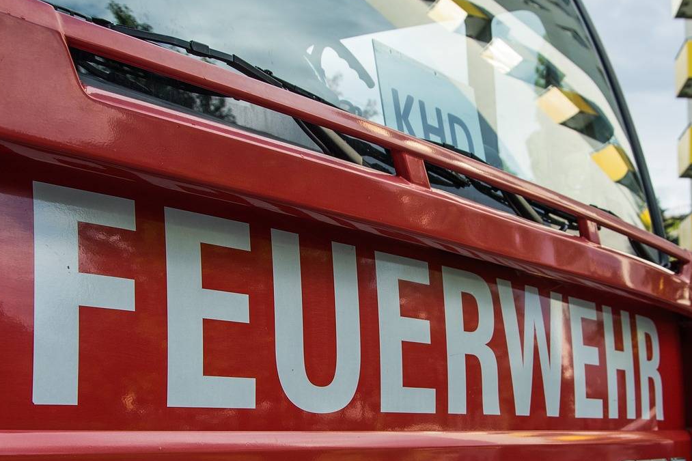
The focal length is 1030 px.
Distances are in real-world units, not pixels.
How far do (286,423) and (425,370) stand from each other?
0.37 meters

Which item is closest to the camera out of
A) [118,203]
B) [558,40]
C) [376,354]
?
[118,203]

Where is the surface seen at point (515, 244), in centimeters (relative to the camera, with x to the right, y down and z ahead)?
(35, 3, 211)

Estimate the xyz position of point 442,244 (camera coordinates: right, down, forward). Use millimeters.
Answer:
(182, 27, 1946)

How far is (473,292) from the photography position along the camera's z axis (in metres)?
2.05

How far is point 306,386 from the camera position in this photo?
167 centimetres

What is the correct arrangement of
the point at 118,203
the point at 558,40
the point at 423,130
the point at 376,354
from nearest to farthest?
the point at 118,203 < the point at 376,354 < the point at 423,130 < the point at 558,40

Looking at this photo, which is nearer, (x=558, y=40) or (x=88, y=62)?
(x=88, y=62)

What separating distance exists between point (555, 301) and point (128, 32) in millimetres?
1123

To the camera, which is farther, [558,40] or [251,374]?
[558,40]

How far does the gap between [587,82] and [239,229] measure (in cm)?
178

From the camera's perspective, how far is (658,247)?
276cm

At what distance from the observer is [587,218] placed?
2.42 meters

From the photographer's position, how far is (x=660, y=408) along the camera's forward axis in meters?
2.76

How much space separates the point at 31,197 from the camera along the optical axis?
1359mm

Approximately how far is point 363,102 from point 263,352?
695mm

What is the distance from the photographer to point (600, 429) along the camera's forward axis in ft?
7.98

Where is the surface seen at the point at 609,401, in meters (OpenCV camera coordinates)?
(0.65, 0.42, 2.48)

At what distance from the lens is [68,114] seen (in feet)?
4.47

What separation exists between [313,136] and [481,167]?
18.8 inches

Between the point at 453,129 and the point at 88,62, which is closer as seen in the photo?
the point at 88,62

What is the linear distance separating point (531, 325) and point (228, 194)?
0.90 metres

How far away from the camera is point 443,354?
196 cm
